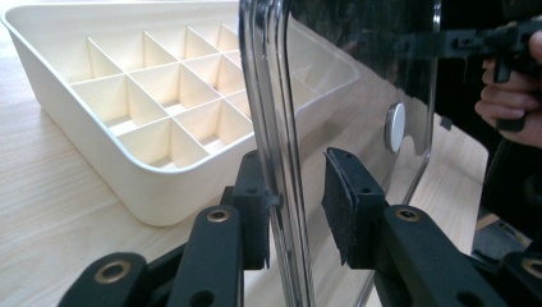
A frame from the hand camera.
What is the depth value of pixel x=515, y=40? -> Close to 25.5 centimeters.
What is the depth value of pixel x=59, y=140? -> Close to 22.8 centimeters.
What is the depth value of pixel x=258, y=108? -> Close to 7.2 centimeters.
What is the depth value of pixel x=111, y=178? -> Close to 19.4 centimeters.
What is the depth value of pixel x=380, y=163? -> Close to 22.0 centimeters.
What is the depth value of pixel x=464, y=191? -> Close to 38.5 centimeters.
